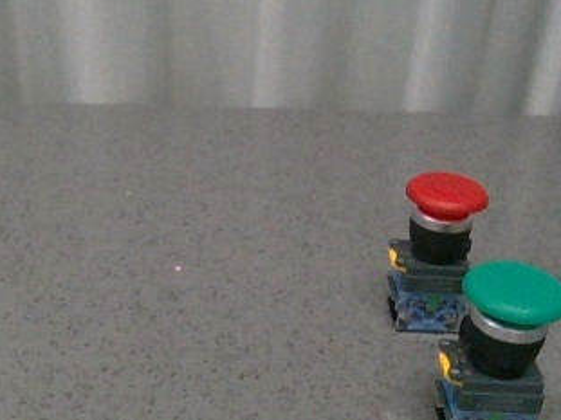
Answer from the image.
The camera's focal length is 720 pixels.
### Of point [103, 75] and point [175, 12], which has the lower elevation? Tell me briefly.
The one that's lower is point [103, 75].

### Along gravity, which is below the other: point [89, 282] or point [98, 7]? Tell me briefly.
Of point [89, 282] and point [98, 7], point [89, 282] is lower.

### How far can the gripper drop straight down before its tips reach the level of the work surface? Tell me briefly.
To bring its tips level with the work surface, the hand must descend 5.9 inches.

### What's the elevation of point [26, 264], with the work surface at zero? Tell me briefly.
Measured up from the work surface, point [26, 264] is at 0.0 inches.

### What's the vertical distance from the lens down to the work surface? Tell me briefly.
The camera is 8.6 inches above the work surface.

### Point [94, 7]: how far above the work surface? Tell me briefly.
Relative to the work surface, the height of point [94, 7] is 3.3 inches.

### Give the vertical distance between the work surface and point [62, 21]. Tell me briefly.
Point [62, 21] is 2.7 inches above the work surface.

